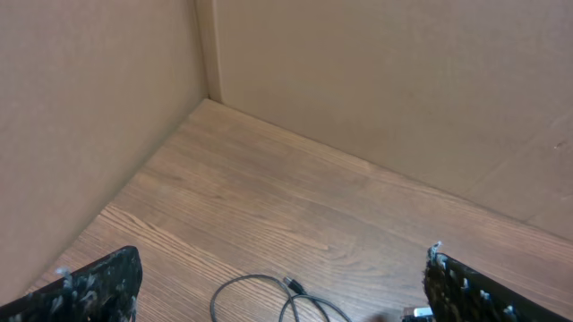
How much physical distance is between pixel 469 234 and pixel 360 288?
0.293 meters

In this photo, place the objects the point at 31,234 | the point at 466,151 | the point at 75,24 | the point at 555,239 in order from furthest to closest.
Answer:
the point at 555,239 → the point at 466,151 → the point at 31,234 → the point at 75,24

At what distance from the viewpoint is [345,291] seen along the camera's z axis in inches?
22.11

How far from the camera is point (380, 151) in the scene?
0.709 metres

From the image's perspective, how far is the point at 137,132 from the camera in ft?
2.143

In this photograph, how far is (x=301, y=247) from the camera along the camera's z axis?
1.989 feet

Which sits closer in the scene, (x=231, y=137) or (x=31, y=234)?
(x=31, y=234)

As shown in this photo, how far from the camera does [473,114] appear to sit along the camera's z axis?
541mm

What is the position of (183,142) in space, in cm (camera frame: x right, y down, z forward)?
(-26.7, -4.8, 74.1)

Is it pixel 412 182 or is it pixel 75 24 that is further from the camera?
pixel 412 182

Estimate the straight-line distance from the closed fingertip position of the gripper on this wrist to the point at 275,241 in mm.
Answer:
531

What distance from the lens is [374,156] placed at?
730 millimetres

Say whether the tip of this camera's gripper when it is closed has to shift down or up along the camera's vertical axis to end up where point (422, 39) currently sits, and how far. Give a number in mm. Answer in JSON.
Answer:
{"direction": "up", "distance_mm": 237}

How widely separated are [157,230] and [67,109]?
10.94 inches

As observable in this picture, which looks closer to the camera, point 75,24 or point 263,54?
point 75,24

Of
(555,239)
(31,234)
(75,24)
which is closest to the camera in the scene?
(75,24)

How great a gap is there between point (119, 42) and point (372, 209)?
24.23 inches

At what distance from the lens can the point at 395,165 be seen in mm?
720

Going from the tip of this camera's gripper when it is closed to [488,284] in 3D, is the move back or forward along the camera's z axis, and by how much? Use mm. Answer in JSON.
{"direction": "back", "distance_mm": 25}

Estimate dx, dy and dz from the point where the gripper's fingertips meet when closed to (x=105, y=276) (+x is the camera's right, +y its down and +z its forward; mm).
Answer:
(-46, -4, -20)

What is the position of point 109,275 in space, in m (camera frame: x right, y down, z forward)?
(-0.048, 0.030, 0.077)

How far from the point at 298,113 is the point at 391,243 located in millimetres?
373

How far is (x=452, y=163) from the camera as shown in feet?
2.106

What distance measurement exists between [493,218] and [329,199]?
0.393m

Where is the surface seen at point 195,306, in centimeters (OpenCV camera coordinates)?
(-16.8, 26.4, 52.7)

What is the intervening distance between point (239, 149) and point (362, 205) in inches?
12.97

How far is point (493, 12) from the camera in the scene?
1.367 ft
